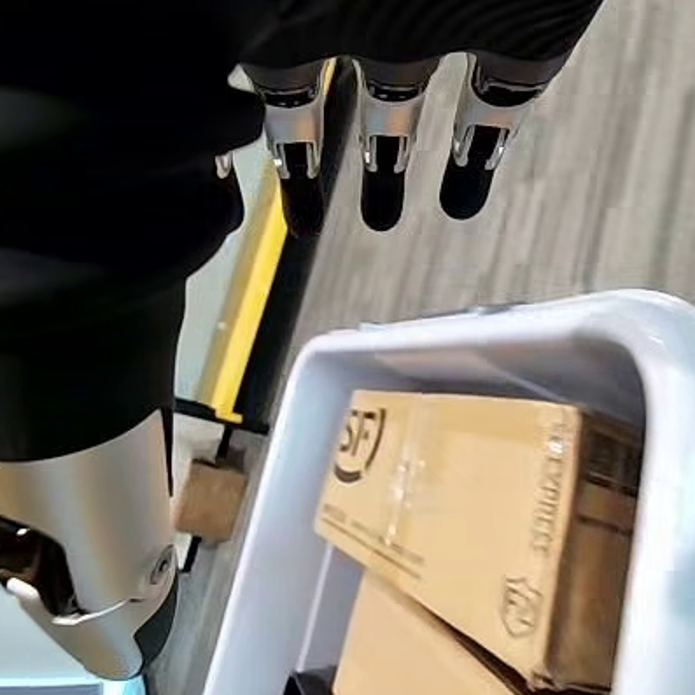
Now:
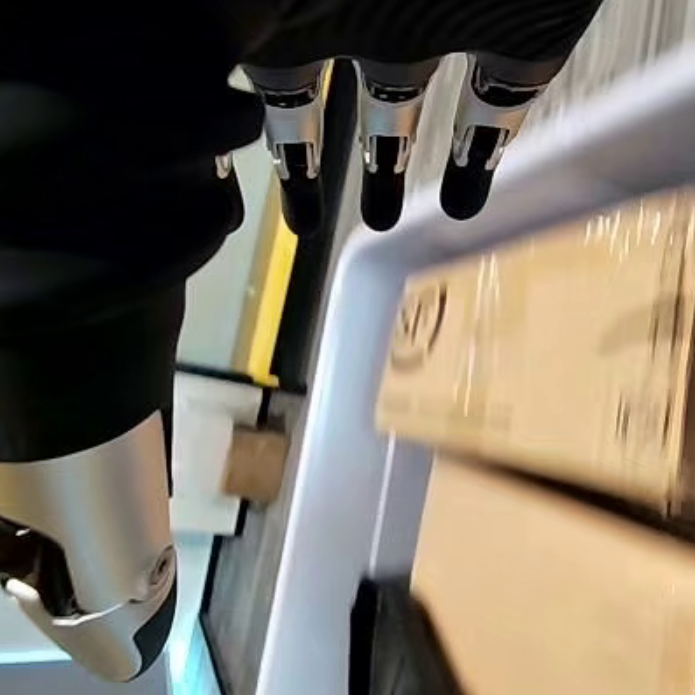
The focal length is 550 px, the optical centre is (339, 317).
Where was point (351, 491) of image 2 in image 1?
[286, 587]
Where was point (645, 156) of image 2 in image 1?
[538, 376]
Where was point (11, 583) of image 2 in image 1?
on the gripper
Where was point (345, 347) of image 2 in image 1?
[293, 449]
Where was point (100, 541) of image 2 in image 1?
on the gripper
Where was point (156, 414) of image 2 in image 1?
on the gripper
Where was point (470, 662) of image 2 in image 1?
out of view
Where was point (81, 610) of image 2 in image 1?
on the gripper
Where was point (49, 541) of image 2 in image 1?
on the gripper
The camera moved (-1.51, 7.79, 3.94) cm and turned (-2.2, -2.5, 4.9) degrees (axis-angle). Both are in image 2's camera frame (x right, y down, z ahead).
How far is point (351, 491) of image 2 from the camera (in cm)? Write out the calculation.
In image 1: (286, 587)
Lens distortion: small
Corrected for the turn = (286, 587) rotated by (2.2, 2.5, -4.9) degrees = (333, 563)
Disparity in y = 563 - 491 = 72 px
Pixels from centre = 563 - 317 = 246 px
Depth = (focal length · move down - pixels from centre · move ahead) / disparity = (550 · 7.79 - 246 · 3.94) / 72 = (4284.5 - 969.24) / 72 = 3315.26 / 72 = 46.0 cm
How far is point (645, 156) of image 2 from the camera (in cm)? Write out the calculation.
In image 1: (538, 376)
Lens distortion: small
Corrected for the turn = (538, 376) rotated by (2.2, 2.5, -4.9) degrees = (568, 337)
Disparity in y = 337 - 156 = 181 px
Pixels from centre = 337 - 317 = 20 px
Depth = (focal length · move down - pixels from centre · move ahead) / disparity = (550 · 7.79 - 20 · 3.94) / 181 = (4284.5 - 78.8) / 181 = 4205.7 / 181 = 23.2 cm
